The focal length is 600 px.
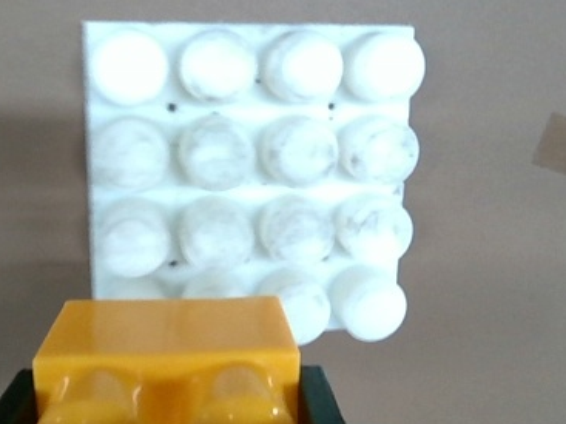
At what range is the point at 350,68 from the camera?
22.0 centimetres

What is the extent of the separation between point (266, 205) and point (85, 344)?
102 millimetres

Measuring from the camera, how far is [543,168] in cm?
27.0

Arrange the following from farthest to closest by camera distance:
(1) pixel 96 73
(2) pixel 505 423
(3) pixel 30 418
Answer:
1. (2) pixel 505 423
2. (1) pixel 96 73
3. (3) pixel 30 418

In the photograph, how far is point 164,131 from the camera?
22.0cm

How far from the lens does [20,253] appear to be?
22.7 cm

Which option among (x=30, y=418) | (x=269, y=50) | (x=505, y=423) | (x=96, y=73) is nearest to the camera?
(x=30, y=418)

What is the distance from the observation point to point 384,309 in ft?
0.784

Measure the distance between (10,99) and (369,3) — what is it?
142 mm

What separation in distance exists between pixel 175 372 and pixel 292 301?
0.300ft

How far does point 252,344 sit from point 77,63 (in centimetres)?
12.7

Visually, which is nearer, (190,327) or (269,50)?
(190,327)

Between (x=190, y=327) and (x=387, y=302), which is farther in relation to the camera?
(x=387, y=302)

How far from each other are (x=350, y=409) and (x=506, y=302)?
85 mm

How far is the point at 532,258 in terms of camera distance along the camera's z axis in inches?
11.10

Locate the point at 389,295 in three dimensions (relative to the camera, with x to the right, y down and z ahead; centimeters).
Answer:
(4.0, 3.2, 24.0)

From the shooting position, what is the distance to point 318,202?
0.773 ft

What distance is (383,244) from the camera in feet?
0.759

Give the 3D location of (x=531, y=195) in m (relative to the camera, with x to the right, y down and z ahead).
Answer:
(0.106, -0.008, 0.273)

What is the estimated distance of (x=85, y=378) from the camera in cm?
13.4

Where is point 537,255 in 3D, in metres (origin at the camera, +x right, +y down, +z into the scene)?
(0.112, 0.018, 0.282)

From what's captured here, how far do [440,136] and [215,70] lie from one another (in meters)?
0.104

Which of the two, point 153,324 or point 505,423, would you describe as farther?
point 505,423
